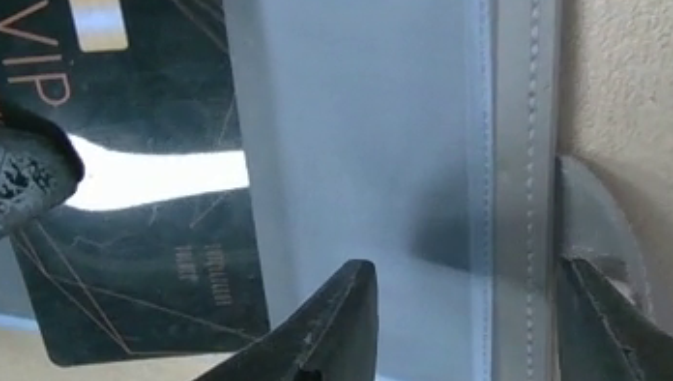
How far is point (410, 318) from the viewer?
172 mm

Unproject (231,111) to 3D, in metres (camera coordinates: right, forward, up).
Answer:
(-0.019, 0.166, 0.015)

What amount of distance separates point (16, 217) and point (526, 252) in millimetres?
95

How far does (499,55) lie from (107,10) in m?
0.07

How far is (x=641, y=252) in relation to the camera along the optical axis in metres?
0.14

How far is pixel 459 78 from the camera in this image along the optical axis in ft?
0.47

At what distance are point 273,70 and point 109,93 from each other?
0.03 meters

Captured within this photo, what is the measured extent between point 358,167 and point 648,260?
0.186ft

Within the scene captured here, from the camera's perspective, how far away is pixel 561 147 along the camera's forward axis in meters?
0.14

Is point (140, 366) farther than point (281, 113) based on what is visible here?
Yes

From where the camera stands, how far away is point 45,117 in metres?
0.17

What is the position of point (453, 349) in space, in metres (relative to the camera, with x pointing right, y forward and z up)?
(0.024, 0.170, -0.032)

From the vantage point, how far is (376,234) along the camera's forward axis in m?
0.17

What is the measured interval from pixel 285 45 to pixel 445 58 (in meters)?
0.03

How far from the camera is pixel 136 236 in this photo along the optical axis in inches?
7.08

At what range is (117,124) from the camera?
0.555ft

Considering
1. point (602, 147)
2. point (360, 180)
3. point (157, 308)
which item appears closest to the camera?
point (602, 147)

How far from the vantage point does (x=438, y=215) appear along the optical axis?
0.16m

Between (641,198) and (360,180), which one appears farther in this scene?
(360,180)

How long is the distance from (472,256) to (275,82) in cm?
5.0

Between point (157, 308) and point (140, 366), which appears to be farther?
point (140, 366)

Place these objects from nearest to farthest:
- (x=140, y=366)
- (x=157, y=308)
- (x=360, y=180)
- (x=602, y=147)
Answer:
(x=602, y=147) → (x=360, y=180) → (x=157, y=308) → (x=140, y=366)

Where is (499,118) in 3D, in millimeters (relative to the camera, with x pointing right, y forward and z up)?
(29, 143, 12)
